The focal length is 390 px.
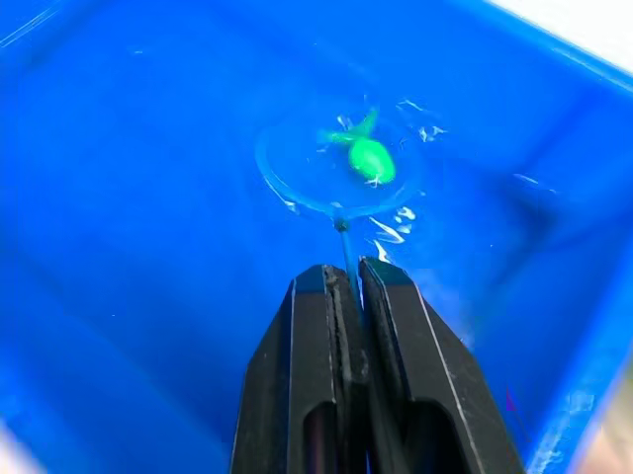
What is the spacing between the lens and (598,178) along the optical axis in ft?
0.525

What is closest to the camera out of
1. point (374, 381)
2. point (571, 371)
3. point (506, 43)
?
point (374, 381)

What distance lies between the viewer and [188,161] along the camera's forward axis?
0.179 meters

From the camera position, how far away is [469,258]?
0.171m

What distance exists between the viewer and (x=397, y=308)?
6.7 cm

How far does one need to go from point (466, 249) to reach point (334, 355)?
0.128 metres

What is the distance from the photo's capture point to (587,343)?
102 millimetres

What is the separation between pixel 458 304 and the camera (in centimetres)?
16.4

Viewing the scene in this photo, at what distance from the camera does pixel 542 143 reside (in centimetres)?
16.6

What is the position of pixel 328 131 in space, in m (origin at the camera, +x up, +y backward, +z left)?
(0.050, -0.183, -0.006)

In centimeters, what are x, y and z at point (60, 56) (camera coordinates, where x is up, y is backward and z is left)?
(9.1, -19.2, 12.9)

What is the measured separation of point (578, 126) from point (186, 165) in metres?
0.168

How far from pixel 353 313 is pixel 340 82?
15.3cm

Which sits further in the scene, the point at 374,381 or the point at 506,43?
the point at 506,43

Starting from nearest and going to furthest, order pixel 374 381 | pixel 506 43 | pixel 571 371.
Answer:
pixel 374 381
pixel 571 371
pixel 506 43

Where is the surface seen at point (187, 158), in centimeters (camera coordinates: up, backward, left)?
(3.6, -17.9, 6.0)

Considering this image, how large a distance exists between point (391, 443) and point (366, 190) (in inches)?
5.10

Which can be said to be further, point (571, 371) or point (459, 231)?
point (459, 231)

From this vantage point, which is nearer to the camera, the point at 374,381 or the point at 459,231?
the point at 374,381

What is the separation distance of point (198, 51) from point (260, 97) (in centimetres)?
4.4

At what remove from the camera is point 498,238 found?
17.5 centimetres

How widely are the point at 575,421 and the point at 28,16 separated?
0.274m

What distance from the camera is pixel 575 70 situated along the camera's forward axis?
142 mm
